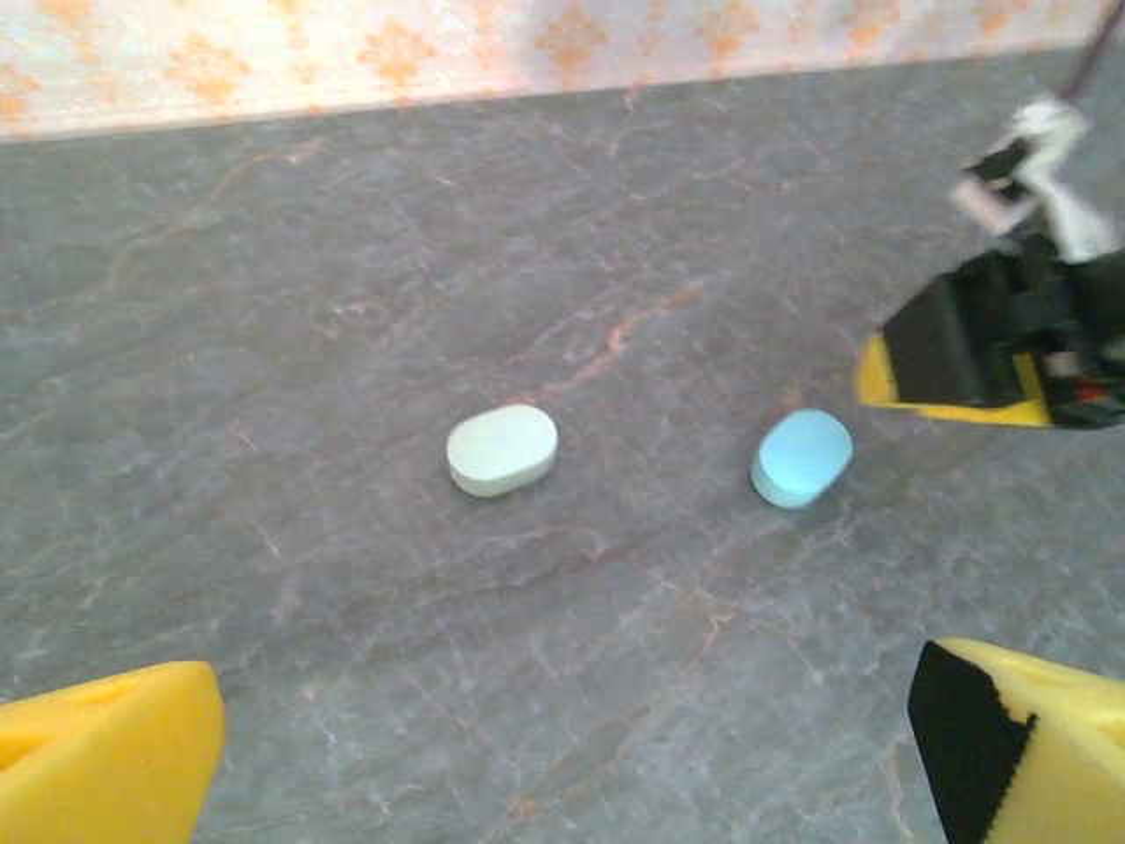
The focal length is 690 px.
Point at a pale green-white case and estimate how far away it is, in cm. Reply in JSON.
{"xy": [503, 449], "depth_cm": 35.9}
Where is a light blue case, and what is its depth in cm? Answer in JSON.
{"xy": [802, 458], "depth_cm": 36.7}
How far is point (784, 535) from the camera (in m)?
0.369
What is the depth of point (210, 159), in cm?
51.3
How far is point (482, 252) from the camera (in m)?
0.475
